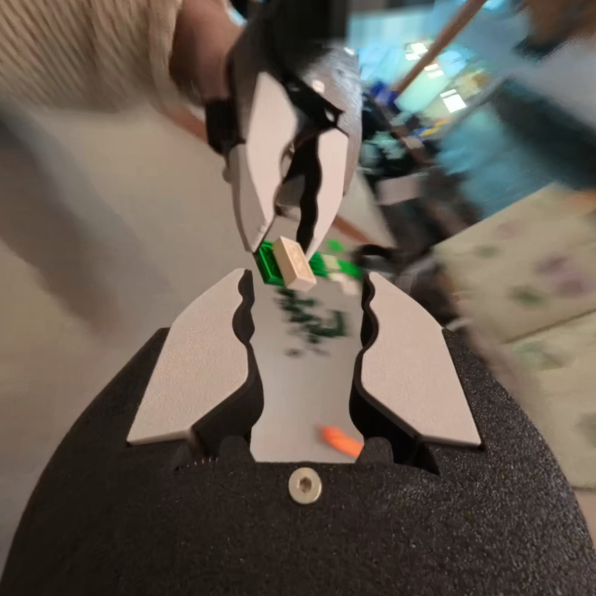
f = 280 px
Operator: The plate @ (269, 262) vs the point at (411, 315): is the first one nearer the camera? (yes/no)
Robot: No.
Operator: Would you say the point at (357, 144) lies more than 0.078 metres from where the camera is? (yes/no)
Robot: Yes.
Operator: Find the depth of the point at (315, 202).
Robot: 17.7 centimetres from the camera.
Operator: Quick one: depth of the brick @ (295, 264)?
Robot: About 16.0 centimetres.
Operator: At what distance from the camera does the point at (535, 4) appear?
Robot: The camera is 364.0 centimetres from the point at (535, 4).
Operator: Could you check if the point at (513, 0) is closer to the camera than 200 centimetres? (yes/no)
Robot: No.
